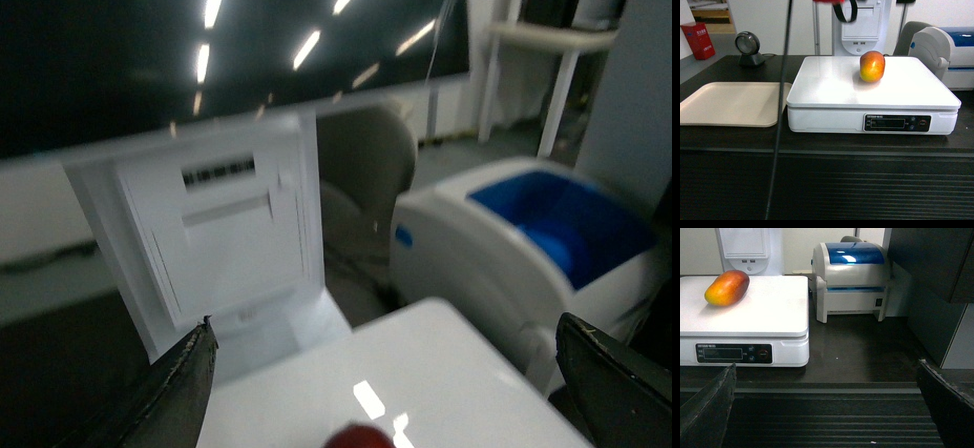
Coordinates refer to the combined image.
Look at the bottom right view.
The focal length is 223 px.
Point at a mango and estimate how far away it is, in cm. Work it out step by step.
Position in the image: (727, 287)
Edge pixels: (717, 278), (739, 300)
Size in the image = sqrt((739 - 717)**2 + (300 - 278)**2) = 31 px
True size ~ 6.1 cm
Depth = focal length * true size / size in the image = 223 * 6.1 / 31 = 43.9 cm
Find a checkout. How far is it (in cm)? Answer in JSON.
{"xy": [832, 416], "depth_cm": 42.0}
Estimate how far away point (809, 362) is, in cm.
43.1
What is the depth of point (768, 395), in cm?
39.4
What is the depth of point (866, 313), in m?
0.571
